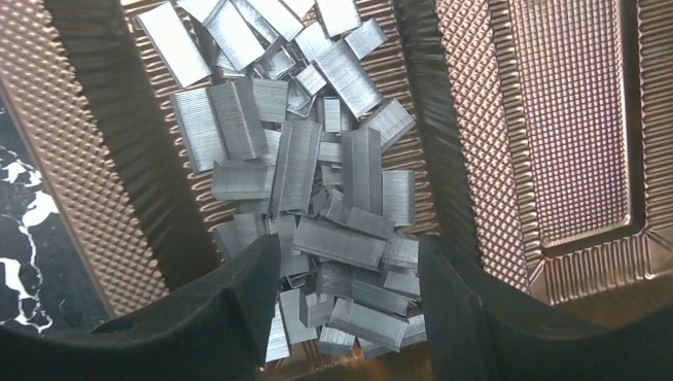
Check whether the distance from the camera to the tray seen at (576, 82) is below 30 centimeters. yes
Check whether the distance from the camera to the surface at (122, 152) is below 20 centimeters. yes
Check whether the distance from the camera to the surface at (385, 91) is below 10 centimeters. no
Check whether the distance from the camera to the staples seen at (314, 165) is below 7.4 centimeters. no
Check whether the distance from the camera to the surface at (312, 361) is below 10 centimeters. no
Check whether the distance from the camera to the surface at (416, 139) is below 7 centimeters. no
